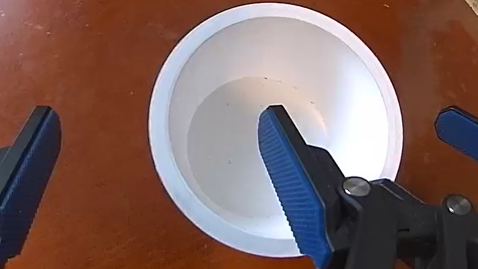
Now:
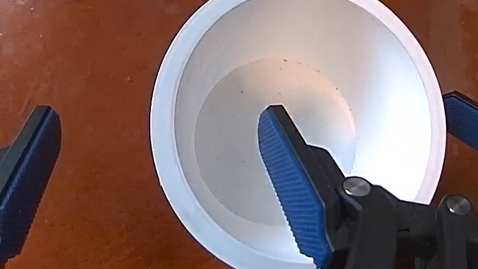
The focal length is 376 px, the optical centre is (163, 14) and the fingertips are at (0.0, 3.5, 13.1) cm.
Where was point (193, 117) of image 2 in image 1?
[185, 124]
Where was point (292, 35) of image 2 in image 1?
[272, 56]
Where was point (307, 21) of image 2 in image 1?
[285, 44]
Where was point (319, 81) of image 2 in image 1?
[296, 96]
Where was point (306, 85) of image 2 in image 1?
[285, 99]
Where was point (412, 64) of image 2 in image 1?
[375, 84]
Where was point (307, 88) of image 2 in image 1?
[286, 103]
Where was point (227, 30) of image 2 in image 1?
[214, 51]
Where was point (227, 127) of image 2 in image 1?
[215, 133]
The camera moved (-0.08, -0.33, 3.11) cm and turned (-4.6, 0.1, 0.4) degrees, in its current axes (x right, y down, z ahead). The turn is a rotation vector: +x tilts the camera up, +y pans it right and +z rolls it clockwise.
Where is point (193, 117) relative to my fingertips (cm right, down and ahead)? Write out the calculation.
Match in image 1: (185, 124)
Lens distortion: small
Without the rotation = (185, 124) rotated by (4.6, -0.1, -0.4) degrees = (185, 92)
Parallax in y = 92 - 117 = -25 px
Pixels from centre = 92 - 14 = 78 px
Depth = (focal length · move down - pixels from centre · move ahead) / parallax = (376 · (-0.33) - 78 · 3.11) / (-25) = (-124.08 - 242.58) / (-25) = -366.66 / (-25) = 14.7 cm
Right of the camera = (x - centre x) · depth / focal length = (193 - 163) · 14.7 / 376 = 1.2 cm
Down from the camera = (y - centre y) · depth / focal length = (117 - 14) · 14.7 / 376 = 4.0 cm
Offset = (right, down, depth) - fingertips = (1.2, 4.0, 14.7) - (0.0, 3.5, 13.1) = (1.2, 0.5, 1.6) cm
Between the fingers? maybe
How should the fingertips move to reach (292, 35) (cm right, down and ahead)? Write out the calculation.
Match in image 1: (272, 56)
Lens distortion: too large to triangulate
Depth by eye ≈ 15.2 cm
Right of the camera ≈ 5.5 cm
Down from the camera ≈ 0.9 cm
Offset = (right, down, depth) - fingertips = (5.5, 0.9, 15.2) - (0.0, 3.5, 13.1) = (5.5, -2.6, 2.1) cm
Between the fingers? no
